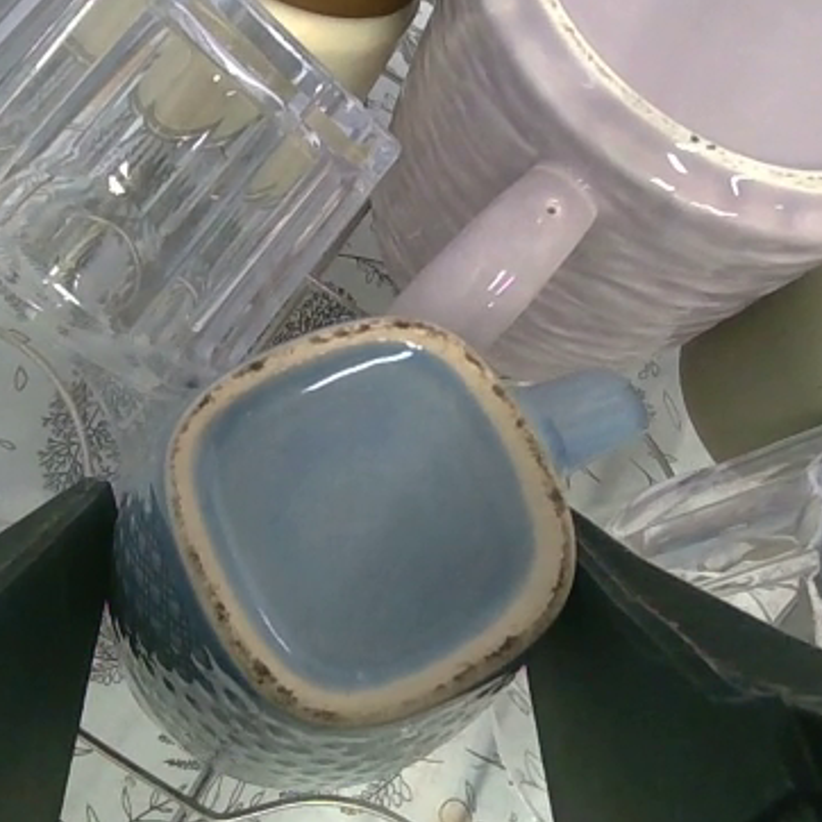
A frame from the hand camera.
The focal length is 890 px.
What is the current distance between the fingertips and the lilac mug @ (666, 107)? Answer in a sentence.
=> I'd put it at 93 millimeters.
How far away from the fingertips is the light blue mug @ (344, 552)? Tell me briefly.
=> Approximately 51 millimeters.
